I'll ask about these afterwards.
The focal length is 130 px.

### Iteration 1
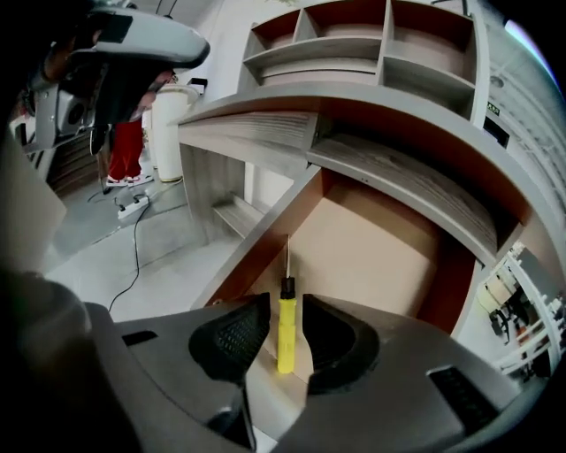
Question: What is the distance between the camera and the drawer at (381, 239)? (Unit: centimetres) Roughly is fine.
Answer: 13 centimeters

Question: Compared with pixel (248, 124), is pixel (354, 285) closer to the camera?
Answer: Yes

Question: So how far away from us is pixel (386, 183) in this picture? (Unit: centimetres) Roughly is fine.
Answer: 8 centimeters


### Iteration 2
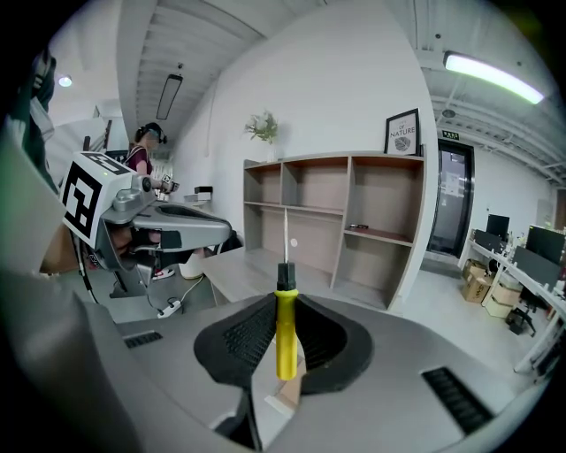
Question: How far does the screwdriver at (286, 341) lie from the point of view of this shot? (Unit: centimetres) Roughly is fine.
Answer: 10 centimeters

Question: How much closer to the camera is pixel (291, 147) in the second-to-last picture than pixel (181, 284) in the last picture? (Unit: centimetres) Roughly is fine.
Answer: 94 centimeters

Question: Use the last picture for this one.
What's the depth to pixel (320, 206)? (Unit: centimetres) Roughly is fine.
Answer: 67 centimeters

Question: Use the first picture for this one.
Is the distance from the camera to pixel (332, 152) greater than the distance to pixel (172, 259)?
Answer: No

